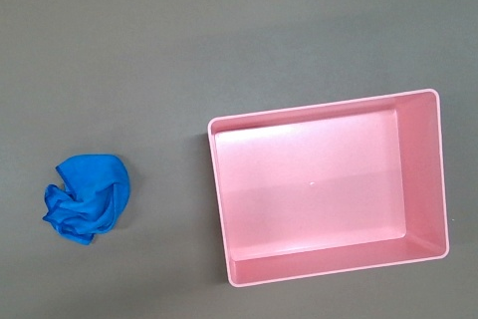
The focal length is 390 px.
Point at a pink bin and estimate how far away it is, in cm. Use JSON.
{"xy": [330, 187], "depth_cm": 62.9}
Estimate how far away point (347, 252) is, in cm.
61.6
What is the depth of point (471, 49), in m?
0.604
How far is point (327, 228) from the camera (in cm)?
63.8
